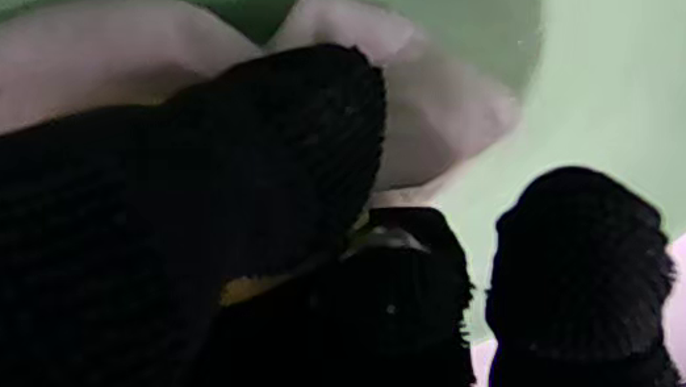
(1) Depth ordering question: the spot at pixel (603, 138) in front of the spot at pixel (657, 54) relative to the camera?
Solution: no
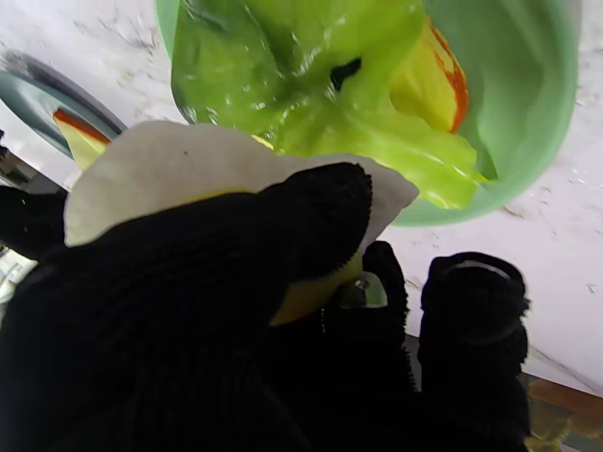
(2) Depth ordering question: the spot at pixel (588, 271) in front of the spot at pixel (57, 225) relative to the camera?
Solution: yes
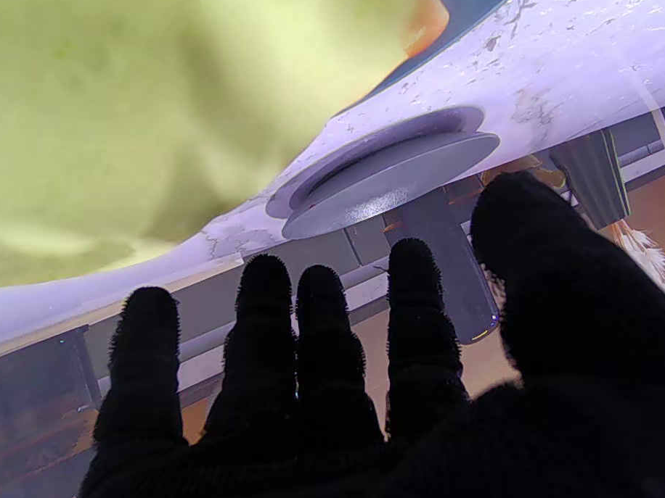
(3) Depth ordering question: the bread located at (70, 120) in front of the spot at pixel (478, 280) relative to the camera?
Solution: yes
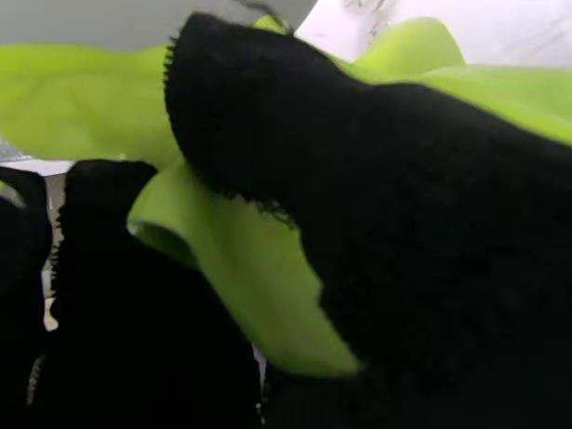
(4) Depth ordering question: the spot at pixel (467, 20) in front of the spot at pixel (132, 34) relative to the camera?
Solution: no
